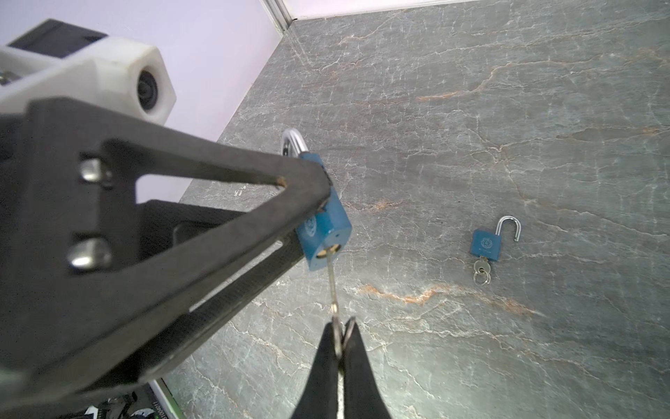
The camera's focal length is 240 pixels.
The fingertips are 18.5 centimeters off the tabletop.
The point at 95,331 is 25.6 centimeters above the tabletop.
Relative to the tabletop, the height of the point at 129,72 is 25.4 centimeters.
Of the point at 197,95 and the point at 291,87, the point at 291,87 is lower.
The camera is 28.3 centimeters above the tabletop.
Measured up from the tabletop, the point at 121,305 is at 25.3 centimeters.
